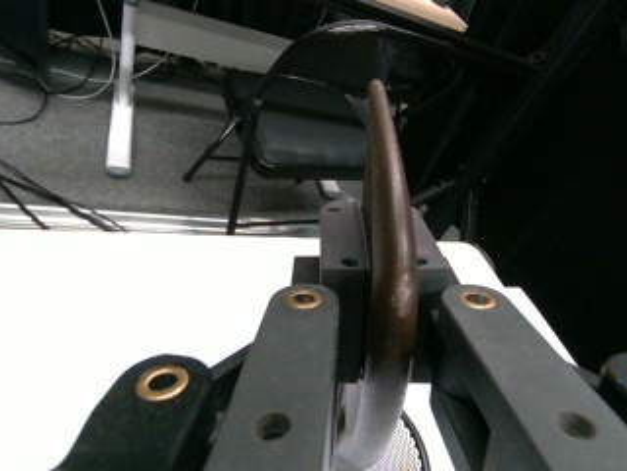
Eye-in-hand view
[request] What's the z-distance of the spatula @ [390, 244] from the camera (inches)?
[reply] The depth is 3 in.
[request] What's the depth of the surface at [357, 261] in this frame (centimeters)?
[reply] That's 9 cm.
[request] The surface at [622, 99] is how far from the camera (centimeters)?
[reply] The surface at [622, 99] sits about 105 cm away.
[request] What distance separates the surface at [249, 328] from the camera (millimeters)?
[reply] About 376 mm.
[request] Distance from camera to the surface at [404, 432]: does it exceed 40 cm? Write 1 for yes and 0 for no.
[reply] 0
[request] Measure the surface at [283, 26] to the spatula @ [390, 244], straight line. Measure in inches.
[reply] I'd say 69 in.
